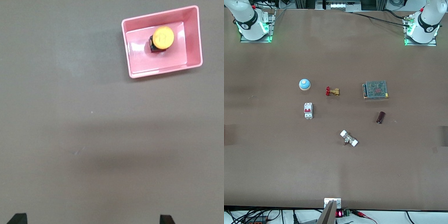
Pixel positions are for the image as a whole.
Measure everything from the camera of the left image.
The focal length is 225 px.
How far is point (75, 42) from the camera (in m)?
0.49
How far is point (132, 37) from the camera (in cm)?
48.6
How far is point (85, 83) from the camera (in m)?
0.52
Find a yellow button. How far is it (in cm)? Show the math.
Pixel: (162, 37)
Endpoints: (163, 26), (163, 49)
Apparent size = 49 - 26 = 23 px
True size ≈ 4.1 cm
Depth = focal length * true size / apparent size = 225 * 4.1 / 23 = 40.1 cm
